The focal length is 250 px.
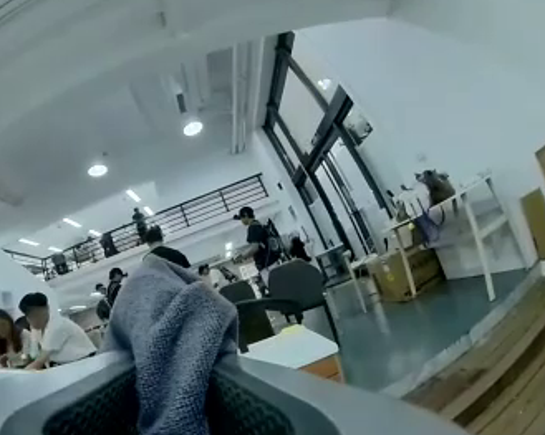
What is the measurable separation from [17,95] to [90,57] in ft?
2.145

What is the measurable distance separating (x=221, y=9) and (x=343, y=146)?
327.5cm

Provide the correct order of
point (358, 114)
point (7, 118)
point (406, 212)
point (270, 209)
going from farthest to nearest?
point (270, 209)
point (358, 114)
point (406, 212)
point (7, 118)

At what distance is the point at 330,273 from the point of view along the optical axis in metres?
5.635

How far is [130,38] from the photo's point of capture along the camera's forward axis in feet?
4.562

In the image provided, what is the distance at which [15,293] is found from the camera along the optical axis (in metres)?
2.912

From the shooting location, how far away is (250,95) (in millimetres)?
5832

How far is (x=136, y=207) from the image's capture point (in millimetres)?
6263

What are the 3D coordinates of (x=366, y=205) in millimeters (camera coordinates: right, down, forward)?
(1617, -202, 4481)

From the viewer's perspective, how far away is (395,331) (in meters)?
1.947

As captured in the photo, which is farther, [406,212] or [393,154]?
[393,154]

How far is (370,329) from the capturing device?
2.210 meters

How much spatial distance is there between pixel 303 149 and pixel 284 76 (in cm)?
161.4

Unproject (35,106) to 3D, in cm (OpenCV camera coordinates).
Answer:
(-155.9, -84.9, 115.1)

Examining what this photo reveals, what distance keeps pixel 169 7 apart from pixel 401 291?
316.8 cm

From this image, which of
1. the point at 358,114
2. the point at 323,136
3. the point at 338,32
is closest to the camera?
the point at 338,32

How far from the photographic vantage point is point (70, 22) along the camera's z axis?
104.1cm

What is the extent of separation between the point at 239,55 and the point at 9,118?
4555 millimetres

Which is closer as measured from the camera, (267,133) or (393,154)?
(393,154)

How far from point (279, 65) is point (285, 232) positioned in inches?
152.91

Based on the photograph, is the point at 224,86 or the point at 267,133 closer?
the point at 224,86

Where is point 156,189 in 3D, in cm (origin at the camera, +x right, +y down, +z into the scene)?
(-313.3, -83.1, 638.6)

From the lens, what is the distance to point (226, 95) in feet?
19.907
